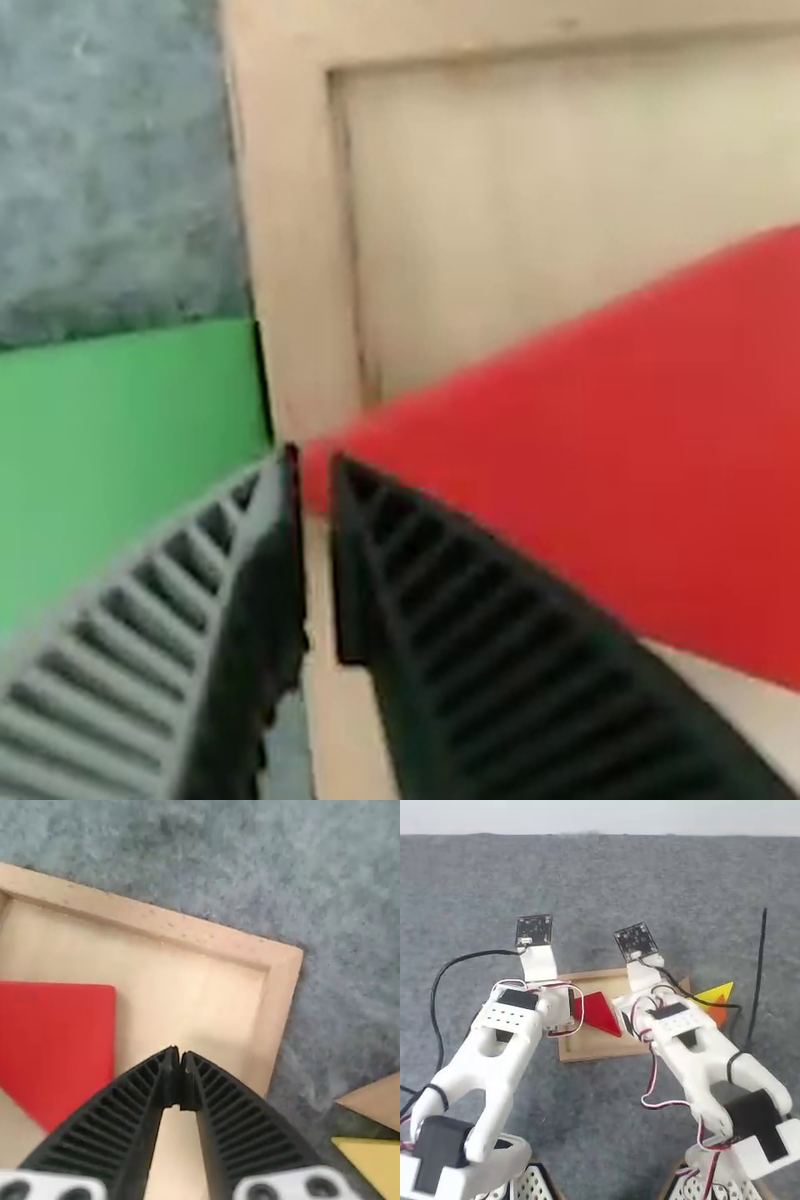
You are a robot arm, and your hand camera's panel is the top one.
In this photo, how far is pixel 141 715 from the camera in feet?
0.313

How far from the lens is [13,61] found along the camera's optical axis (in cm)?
14.5

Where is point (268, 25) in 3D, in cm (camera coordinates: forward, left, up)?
(13.8, 1.4, 3.9)

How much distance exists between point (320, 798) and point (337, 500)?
0.039 m

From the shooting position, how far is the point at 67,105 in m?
0.146

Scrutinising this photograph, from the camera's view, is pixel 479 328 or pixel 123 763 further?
pixel 479 328

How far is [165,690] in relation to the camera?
9.8 cm

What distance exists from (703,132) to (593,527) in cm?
4.7

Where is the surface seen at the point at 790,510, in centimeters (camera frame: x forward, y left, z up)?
(14.7, -4.3, -1.2)

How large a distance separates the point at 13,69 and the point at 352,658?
74mm

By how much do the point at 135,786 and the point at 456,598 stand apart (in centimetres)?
3.1

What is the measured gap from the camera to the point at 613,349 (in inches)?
5.61

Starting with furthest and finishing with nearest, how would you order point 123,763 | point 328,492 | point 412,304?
point 412,304
point 328,492
point 123,763

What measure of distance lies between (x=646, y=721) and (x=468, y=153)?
0.242 ft

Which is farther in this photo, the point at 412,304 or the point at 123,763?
the point at 412,304

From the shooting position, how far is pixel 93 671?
99 millimetres

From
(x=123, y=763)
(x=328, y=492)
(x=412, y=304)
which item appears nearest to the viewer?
(x=123, y=763)

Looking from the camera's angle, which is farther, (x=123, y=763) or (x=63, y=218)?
(x=63, y=218)

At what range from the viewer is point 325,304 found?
0.141 meters

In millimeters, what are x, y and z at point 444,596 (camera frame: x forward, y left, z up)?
(109, -4, -16)

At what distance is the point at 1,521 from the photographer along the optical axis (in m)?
0.139

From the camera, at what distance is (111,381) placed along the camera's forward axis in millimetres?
139

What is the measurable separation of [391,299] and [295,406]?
17 mm
